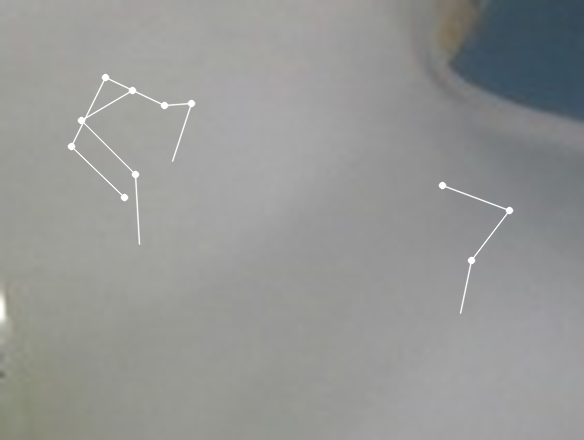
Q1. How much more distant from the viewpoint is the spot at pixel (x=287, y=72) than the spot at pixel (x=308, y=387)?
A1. 3.7 cm

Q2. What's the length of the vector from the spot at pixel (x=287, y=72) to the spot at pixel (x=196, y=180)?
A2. 3.8 cm

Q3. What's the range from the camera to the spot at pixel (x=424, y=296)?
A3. 18.9 cm

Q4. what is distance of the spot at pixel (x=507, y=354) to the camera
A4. 18.7 cm

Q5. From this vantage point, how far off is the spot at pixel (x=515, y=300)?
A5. 19.4 cm

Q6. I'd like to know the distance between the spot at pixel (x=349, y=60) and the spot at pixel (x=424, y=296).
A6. 6.2 cm

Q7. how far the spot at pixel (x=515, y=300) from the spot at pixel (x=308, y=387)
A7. 5.2 cm

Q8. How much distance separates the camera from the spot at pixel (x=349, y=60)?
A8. 21.6 cm

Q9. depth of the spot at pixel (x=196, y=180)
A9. 19.1 cm

